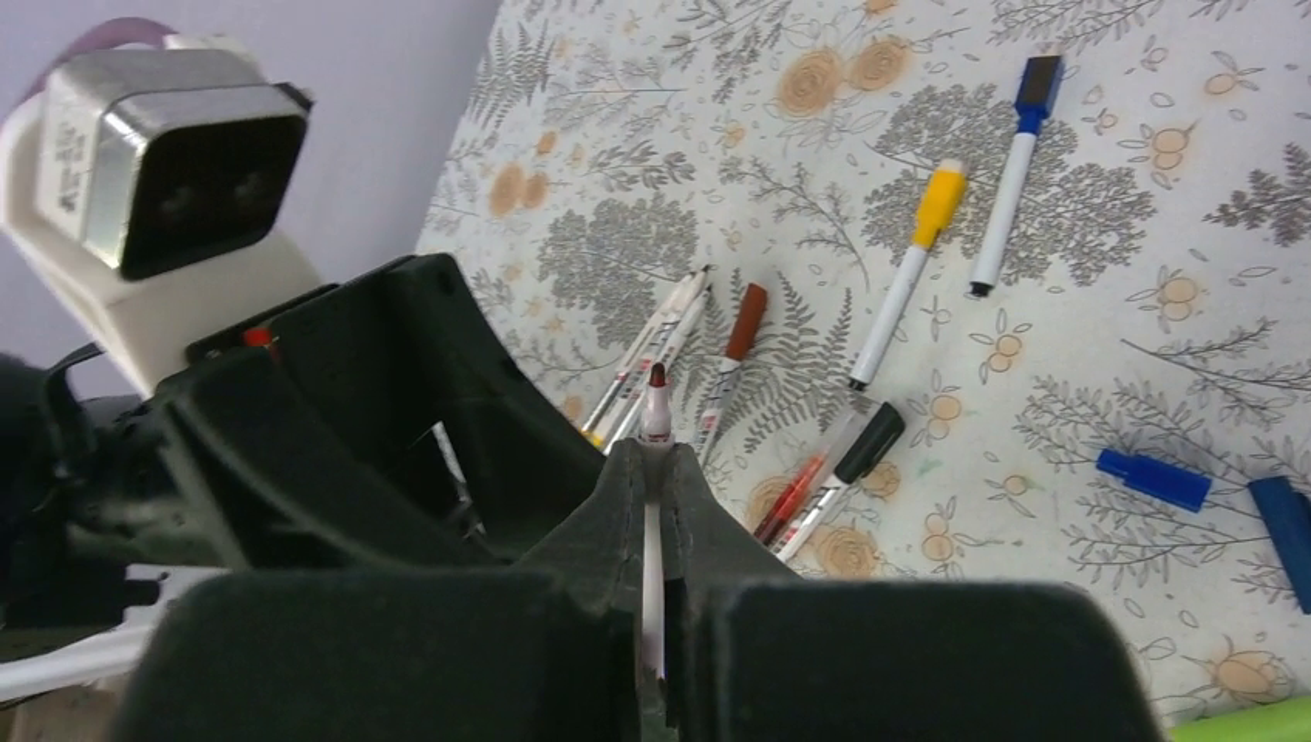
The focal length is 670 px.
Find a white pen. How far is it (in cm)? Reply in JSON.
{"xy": [1035, 99], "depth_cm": 28.1}
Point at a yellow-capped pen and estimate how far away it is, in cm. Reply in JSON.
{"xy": [943, 192], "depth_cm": 29.9}
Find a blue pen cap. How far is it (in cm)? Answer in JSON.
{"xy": [1167, 483], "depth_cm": 23.1}
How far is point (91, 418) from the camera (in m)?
0.20
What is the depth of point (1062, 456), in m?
0.26
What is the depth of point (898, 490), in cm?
30.3
